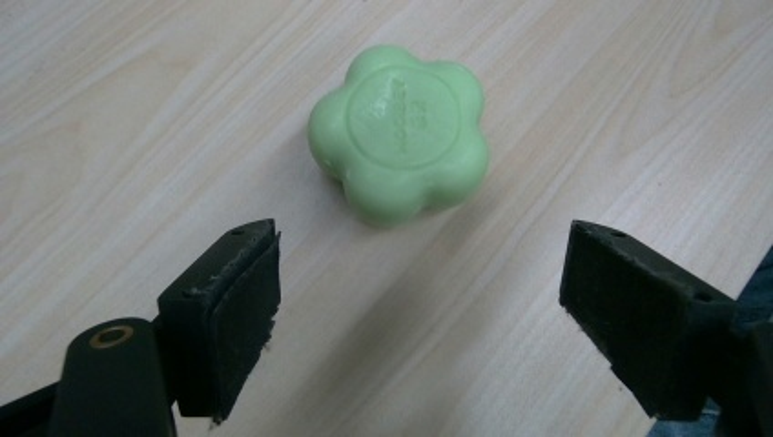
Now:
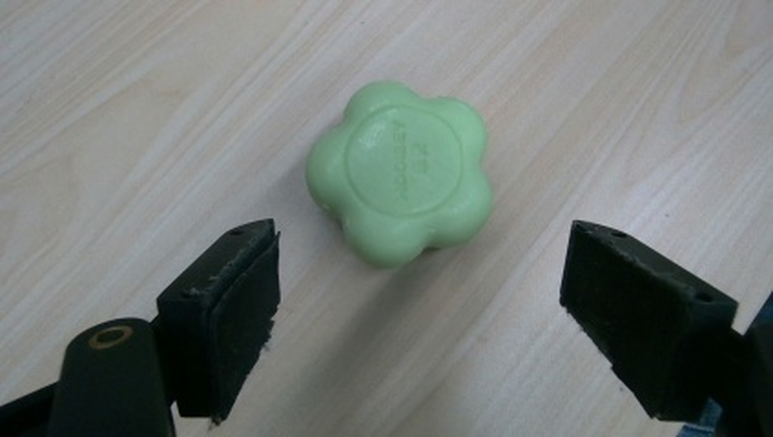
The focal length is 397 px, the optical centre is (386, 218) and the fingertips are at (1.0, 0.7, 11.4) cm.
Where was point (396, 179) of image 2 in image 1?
[396, 134]
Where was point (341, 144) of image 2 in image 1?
[344, 101]
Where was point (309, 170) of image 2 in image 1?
[311, 127]
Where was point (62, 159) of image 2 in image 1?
[71, 124]
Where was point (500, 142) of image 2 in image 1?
[497, 113]
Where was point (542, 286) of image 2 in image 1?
[538, 251]
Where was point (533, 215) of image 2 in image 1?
[529, 182]
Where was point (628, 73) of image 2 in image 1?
[620, 50]
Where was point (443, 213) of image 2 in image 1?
[441, 167]
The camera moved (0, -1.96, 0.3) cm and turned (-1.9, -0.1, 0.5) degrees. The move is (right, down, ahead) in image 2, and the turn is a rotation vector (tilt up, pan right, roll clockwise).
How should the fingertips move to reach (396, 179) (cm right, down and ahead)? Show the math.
In image 1: (396, 134)
Lens distortion: small
Corrected for the turn = (396, 134) rotated by (1.9, 0.1, -0.5) degrees = (396, 120)
Parallax in y = 120 - 179 = -59 px
Pixels from centre = 120 - 218 = -98 px
Depth = (focal length · move down - pixels from centre · move ahead) / parallax = (397 · (-1.96) - (-98) · 0.3) / (-59) = (-778.12 - (-29.4)) / (-59) = -748.72 / (-59) = 12.7 cm
Right of the camera = (x - centre x) · depth / focal length = (396 - 386) · 12.7 / 397 = 0.3 cm
Down from the camera = (y - centre y) · depth / focal length = (179 - 218) · 12.7 / 397 = -1.2 cm
Offset = (right, down, depth) - fingertips = (0.3, -1.2, 12.7) - (1.0, 0.7, 11.4) = (-0.7, -1.9, 1.3) cm
Is that point where the fingertips would close? no
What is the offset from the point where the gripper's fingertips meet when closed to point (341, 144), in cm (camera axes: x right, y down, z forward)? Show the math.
In image 1: (344, 101)
Lens distortion: small
Corrected for the turn = (344, 101) rotated by (1.9, 0.1, -0.5) degrees = (343, 87)
Parallax in y = 87 - 144 = -57 px
Pixels from centre = 87 - 218 = -131 px
Depth = (focal length · move down - pixels from centre · move ahead) / parallax = (397 · (-1.96) - (-131) · 0.3) / (-57) = (-778.12 - (-39.3)) / (-57) = -738.82 / (-57) = 13.0 cm
Right of the camera = (x - centre x) · depth / focal length = (341 - 386) · 13.0 / 397 = -1.5 cm
Down from the camera = (y - centre y) · depth / focal length = (144 - 218) · 13.0 / 397 = -2.4 cm
Offset = (right, down, depth) - fingertips = (-1.5, -2.4, 13.0) - (1.0, 0.7, 11.4) = (-2.5, -3.1, 1.6) cm
Is that point where the fingertips would close? no
